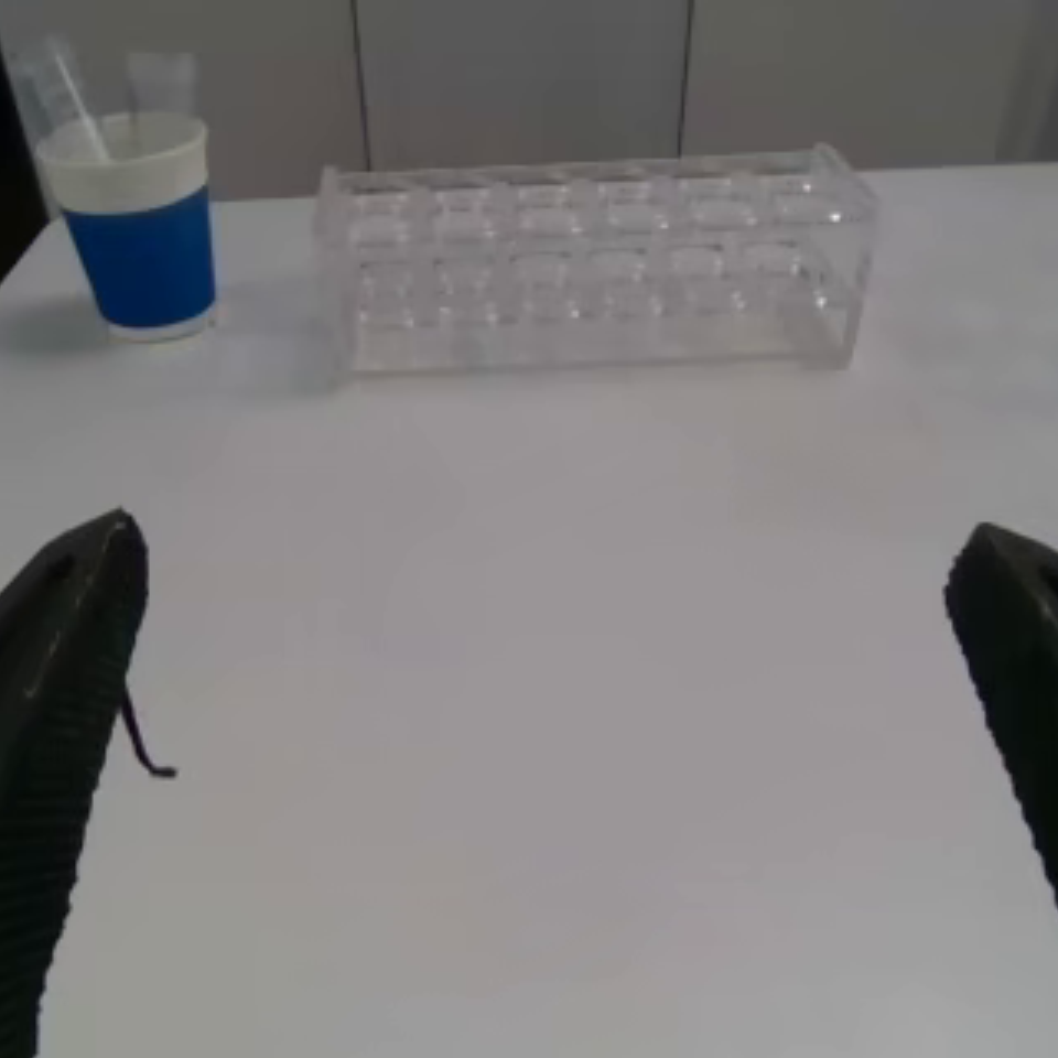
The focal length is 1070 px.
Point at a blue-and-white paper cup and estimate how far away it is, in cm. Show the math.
Position in the image: (130, 200)
Opposite edges: (118, 115), (136, 339)
Span in pixels = sqrt((136 - 118)^2 + (339 - 115)^2) = 225 px
Actual span ≈ 10.6 cm
Depth = focal length * actual span / span in pixels = 1070 * 10.6 / 225 = 50.4 cm
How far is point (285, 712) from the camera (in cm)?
34.0
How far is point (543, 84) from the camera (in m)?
1.297
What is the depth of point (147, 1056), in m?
0.258
